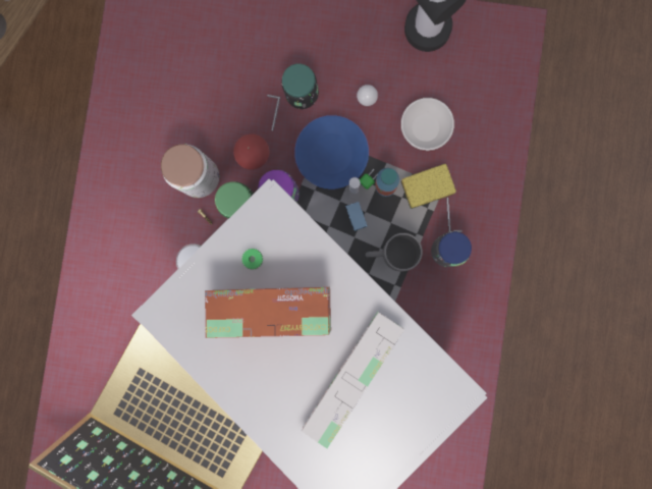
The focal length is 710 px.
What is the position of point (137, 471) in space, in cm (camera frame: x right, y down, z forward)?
(-36.7, 44.1, 137.5)

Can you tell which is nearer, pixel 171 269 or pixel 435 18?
pixel 435 18

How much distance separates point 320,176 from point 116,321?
52.4cm

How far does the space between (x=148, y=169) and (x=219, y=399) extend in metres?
0.668

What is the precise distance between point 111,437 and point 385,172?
2.504 ft

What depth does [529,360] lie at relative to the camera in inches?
82.63

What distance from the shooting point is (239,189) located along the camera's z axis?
1339 millimetres

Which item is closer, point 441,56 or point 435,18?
point 435,18

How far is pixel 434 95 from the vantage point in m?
1.484

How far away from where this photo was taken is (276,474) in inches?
57.25

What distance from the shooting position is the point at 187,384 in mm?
1460

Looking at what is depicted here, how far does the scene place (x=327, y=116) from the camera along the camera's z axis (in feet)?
4.809

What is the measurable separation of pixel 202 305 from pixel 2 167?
4.876 feet

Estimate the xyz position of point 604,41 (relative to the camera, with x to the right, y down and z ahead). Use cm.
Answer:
(84.4, -61.6, 214.1)

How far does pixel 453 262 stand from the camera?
133.7cm

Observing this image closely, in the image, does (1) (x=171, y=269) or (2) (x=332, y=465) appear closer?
(2) (x=332, y=465)

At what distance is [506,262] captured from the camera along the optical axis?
1458mm
